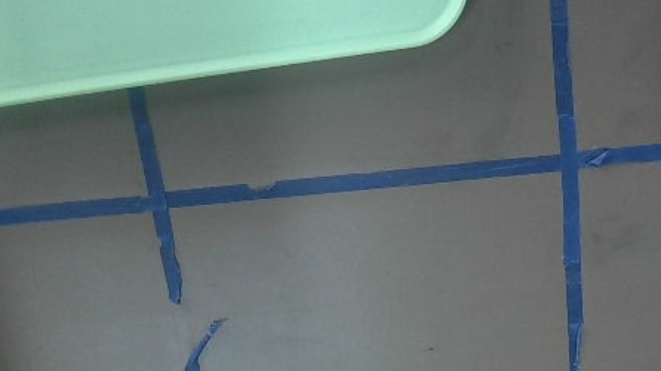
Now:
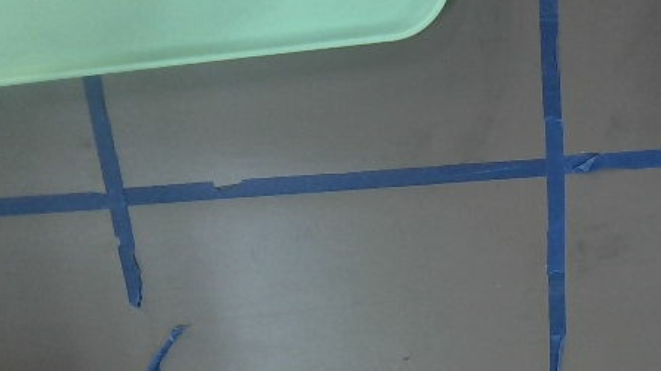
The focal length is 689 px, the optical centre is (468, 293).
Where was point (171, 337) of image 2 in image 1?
[209, 332]
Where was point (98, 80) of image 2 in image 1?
[141, 92]
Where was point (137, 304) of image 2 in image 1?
[177, 302]
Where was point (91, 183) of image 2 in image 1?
[135, 187]
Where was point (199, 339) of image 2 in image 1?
[235, 333]
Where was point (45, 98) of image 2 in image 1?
[92, 109]
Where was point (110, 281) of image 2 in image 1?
[152, 279]
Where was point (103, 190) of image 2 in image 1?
[146, 194]
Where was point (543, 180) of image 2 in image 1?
[557, 175]
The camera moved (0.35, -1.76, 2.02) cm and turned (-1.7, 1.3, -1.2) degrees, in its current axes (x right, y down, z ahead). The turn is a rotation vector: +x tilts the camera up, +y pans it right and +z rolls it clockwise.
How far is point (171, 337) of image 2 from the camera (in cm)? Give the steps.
Same point in image 1: (209, 332)
Lens distortion: small
Corrected for the turn = (209, 332) rotated by (1.7, -1.3, 1.2) degrees = (191, 306)
Parallax in y = 306 − 337 = -31 px
Pixels from centre = 306 − 293 = 13 px
Depth = (focal length × move down − pixels from centre × move ahead) ÷ parallax = (689 × (-1.76) − 13 × 2.02) ÷ (-31) = (-1212.64 − 26.26) ÷ (-31) = -1238.9 ÷ (-31) = 40.0 cm
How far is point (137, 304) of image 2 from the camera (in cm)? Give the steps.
Same point in image 1: (177, 302)
Lens distortion: small
Corrected for the turn = (177, 302) rotated by (1.7, -1.3, 1.2) degrees = (158, 275)
Parallax in y = 275 − 304 = -29 px
Pixels from centre = 275 − 293 = -18 px
Depth = (focal length × move down − pixels from centre × move ahead) ÷ parallax = (689 × (-1.76) − (-18) × 2.02) ÷ (-29) = (-1212.64 − (-36.36)) ÷ (-29) = -1176.28 ÷ (-29) = 40.6 cm
